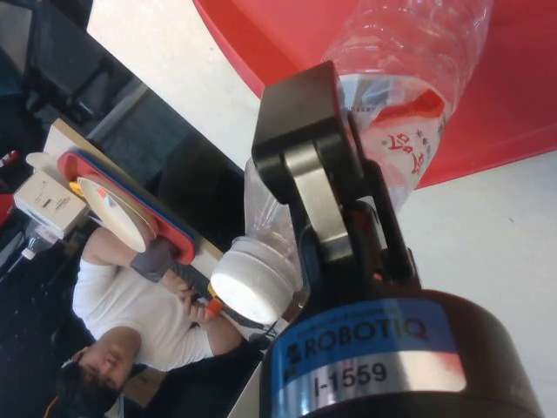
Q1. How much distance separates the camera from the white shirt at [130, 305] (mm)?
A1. 1869 mm

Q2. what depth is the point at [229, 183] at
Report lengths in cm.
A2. 175.9 cm

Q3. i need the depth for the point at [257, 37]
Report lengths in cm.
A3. 43.0 cm

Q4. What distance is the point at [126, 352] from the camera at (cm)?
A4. 183.1 cm

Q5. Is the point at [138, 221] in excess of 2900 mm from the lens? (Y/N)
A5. N

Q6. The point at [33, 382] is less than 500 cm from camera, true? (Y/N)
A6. Y

